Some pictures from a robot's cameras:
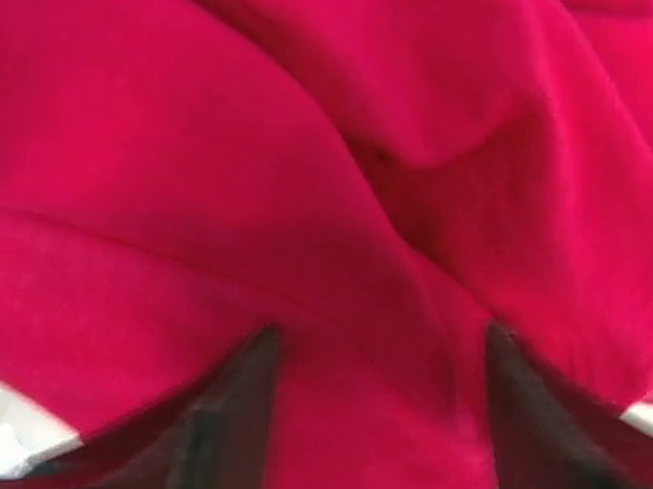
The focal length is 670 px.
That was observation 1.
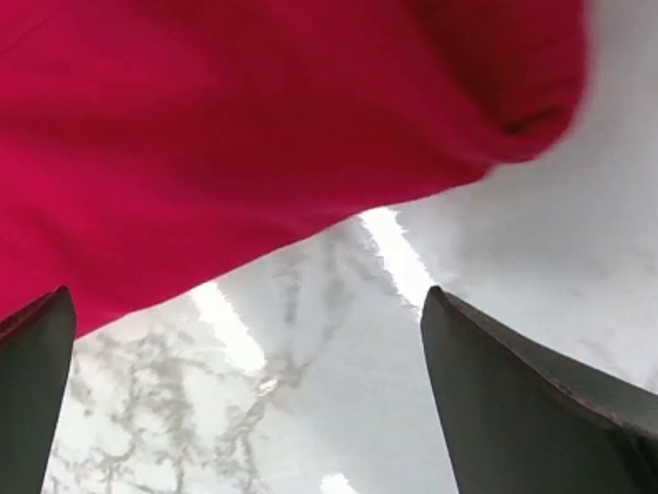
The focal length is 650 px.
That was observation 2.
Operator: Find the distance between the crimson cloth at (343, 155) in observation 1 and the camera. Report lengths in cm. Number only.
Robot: 12.8
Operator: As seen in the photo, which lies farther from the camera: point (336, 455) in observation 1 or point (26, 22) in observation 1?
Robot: point (336, 455) in observation 1
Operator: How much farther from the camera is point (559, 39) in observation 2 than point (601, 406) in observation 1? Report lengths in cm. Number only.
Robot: 3.4
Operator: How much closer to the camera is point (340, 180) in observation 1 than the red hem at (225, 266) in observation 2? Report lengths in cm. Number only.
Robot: 5.5
